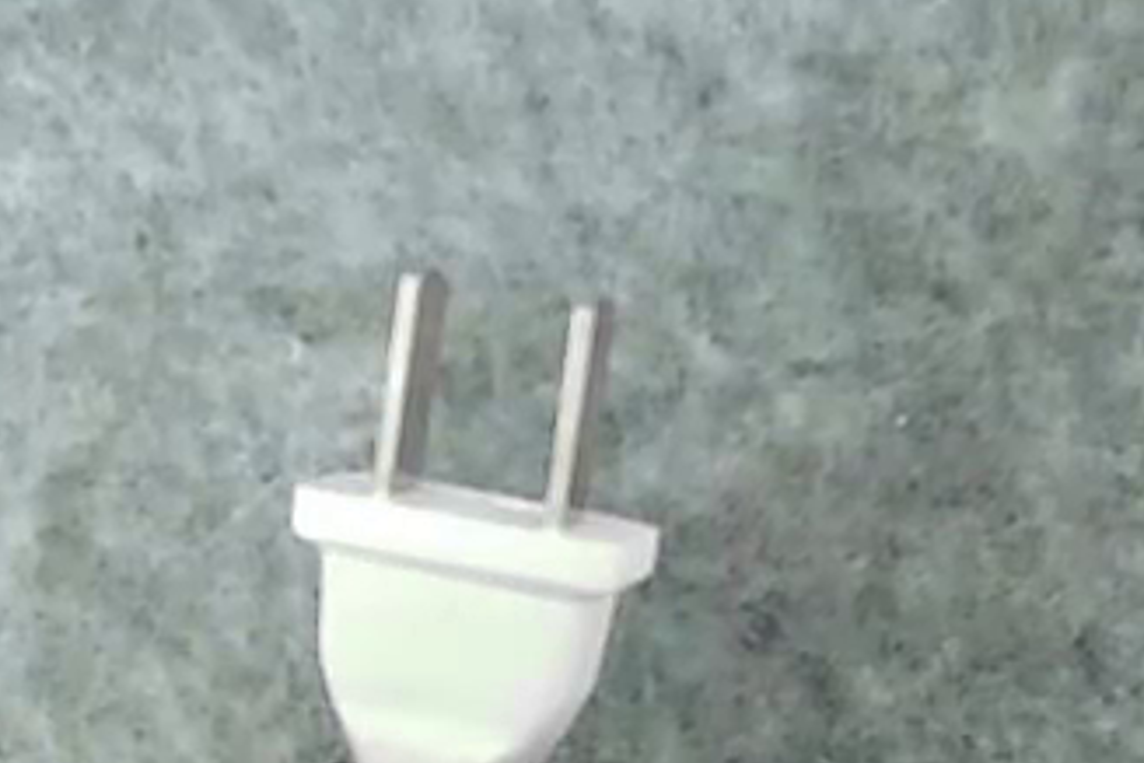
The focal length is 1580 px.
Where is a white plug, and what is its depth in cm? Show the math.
Pixel: (463, 600)
Edges: (323, 587), (589, 694)
Size in pixels = √((589 - 323)² + (694 - 587)²) = 287 px
Physical size ≈ 2.1 cm
Depth = focal length × physical size / size in pixels = 1580 × 2.1 / 287 = 11.6 cm
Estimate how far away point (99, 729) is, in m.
0.14
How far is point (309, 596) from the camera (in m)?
0.14
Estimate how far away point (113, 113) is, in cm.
13.7
